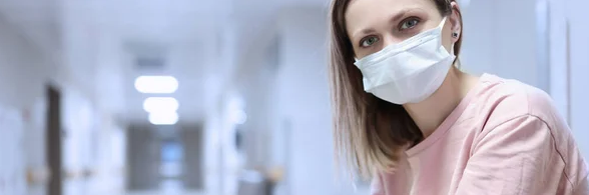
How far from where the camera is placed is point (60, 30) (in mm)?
4648

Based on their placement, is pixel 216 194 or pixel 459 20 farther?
pixel 216 194

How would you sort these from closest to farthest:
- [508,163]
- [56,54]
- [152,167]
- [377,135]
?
[508,163] → [377,135] → [56,54] → [152,167]

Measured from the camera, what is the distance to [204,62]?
6.22 meters

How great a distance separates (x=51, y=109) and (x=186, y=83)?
2.04 meters

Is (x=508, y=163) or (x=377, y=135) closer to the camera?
(x=508, y=163)

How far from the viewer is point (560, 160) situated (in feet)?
2.56

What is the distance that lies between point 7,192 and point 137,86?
4113 millimetres

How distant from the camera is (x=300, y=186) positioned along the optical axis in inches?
155

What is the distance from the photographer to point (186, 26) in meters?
4.53

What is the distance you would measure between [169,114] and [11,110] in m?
8.97

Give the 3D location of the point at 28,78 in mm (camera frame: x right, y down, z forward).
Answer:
(-2231, -160, 4871)

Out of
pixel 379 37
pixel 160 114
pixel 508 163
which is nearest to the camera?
pixel 508 163

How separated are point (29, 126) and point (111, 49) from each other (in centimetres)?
102

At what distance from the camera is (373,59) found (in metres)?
0.92

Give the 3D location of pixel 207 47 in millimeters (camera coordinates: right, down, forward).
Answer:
(-806, -466, 5402)

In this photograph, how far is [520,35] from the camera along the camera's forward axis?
181 cm

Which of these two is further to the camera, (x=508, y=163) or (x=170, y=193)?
(x=170, y=193)

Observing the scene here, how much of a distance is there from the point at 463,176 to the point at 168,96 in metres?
9.06

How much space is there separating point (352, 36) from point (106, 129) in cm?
1140

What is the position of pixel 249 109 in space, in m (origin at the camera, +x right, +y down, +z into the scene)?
(-0.47, 0.13, 6.07)

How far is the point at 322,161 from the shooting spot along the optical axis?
13.0ft

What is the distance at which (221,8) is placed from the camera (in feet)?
13.1
